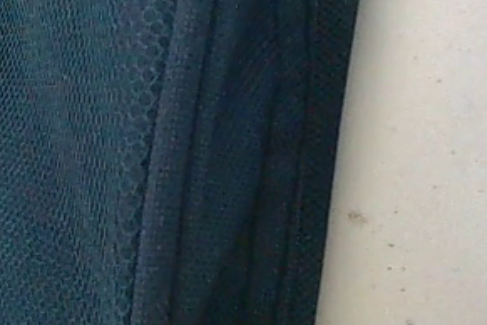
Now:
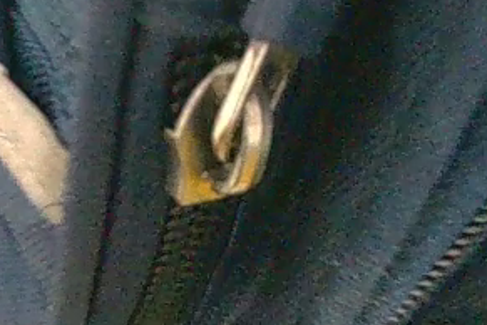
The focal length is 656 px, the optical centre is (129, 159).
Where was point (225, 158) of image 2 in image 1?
moved
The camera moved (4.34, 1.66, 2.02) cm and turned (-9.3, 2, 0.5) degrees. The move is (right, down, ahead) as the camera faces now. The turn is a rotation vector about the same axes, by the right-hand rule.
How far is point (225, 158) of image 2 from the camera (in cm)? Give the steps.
Same point in image 1: it moved, so can't triangulate
Estimated depth ≈ 6.6 cm
